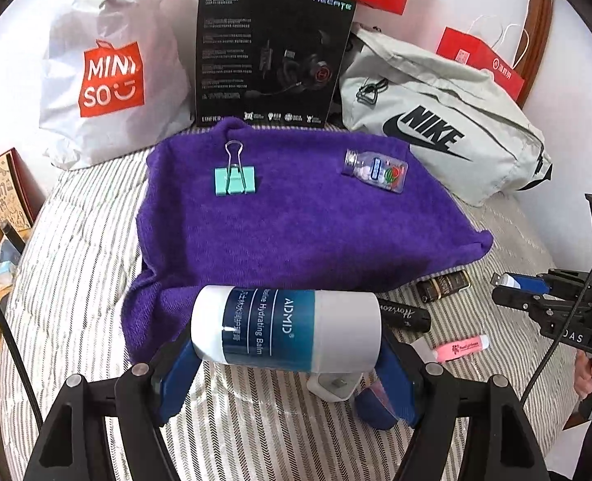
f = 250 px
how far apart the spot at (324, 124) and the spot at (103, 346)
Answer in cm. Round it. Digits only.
42
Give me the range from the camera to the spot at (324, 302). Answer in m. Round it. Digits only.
0.10
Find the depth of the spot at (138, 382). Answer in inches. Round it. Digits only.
2
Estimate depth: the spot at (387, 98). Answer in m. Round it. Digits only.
0.33
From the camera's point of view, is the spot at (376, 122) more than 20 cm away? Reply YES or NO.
YES
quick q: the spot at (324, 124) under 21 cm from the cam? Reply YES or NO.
NO
